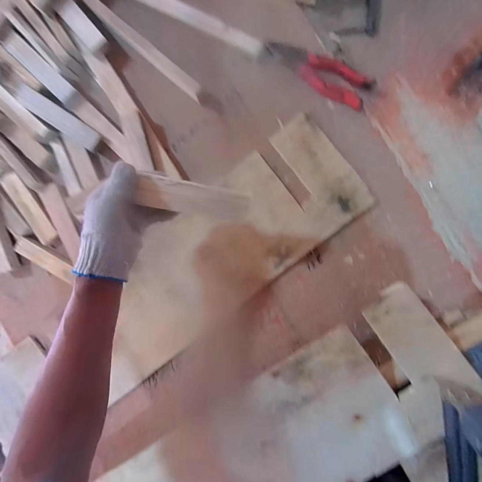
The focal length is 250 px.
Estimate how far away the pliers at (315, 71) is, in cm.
41.8
